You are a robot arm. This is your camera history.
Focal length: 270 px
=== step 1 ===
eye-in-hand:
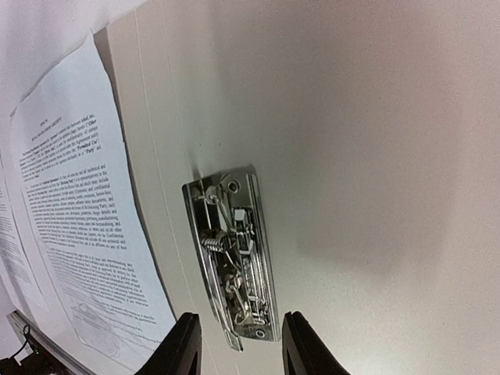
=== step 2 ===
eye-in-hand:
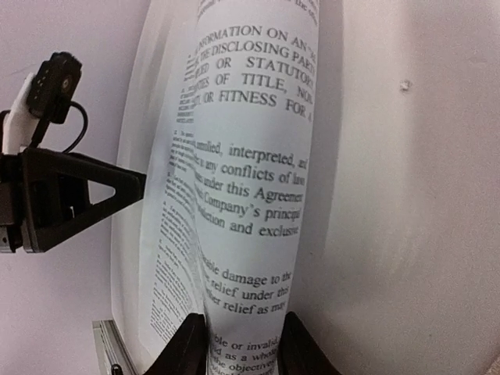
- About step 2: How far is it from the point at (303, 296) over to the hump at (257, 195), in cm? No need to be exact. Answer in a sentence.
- Measured point to point, the point at (303, 296) and the hump at (257, 195) are 5 centimetres apart.
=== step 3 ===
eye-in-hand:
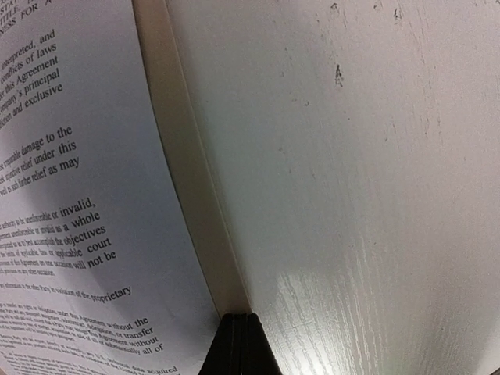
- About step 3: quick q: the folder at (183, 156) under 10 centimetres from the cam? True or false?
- true
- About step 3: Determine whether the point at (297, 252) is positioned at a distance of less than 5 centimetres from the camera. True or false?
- false
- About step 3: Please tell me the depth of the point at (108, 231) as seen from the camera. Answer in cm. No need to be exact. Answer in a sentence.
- Measured from the camera, the point at (108, 231) is 8 centimetres away.
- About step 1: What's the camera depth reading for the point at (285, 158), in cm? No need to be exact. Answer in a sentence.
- Seen from the camera, the point at (285, 158) lies at a depth of 11 centimetres.
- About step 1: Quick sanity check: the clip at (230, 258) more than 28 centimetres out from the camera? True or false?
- false
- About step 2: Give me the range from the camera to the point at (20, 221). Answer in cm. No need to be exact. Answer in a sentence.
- In camera coordinates, the point at (20, 221) has a depth of 12 centimetres.
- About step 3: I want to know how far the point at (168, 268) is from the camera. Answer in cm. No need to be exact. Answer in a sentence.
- From where the picture was taken, the point at (168, 268) is about 8 centimetres away.
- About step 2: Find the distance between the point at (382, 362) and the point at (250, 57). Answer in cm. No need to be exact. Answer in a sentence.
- The segment joining the point at (382, 362) and the point at (250, 57) has a length of 10 centimetres.
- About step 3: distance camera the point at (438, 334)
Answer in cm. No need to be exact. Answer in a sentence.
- The point at (438, 334) lies at roughly 10 centimetres from the camera.
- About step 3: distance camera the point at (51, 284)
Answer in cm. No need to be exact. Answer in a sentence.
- The depth of the point at (51, 284) is 9 centimetres.
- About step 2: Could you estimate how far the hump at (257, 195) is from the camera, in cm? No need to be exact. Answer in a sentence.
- The z-distance from the camera to the hump at (257, 195) is 7 centimetres.
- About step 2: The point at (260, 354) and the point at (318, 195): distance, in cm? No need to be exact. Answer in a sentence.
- The direct distance between the point at (260, 354) and the point at (318, 195) works out to 6 centimetres.
